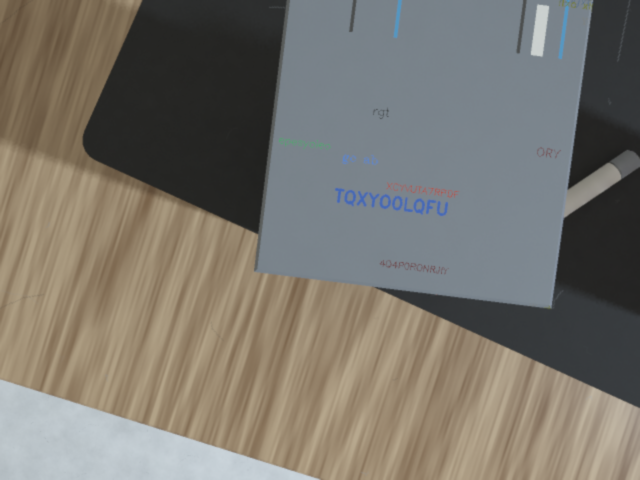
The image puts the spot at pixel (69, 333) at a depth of 34 cm.
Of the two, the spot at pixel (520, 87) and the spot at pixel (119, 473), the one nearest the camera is the spot at pixel (520, 87).
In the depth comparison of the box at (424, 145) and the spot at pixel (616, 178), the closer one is the box at (424, 145).
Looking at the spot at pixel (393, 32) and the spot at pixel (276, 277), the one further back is the spot at pixel (276, 277).
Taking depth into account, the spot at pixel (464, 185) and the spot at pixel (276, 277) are 21 cm apart.
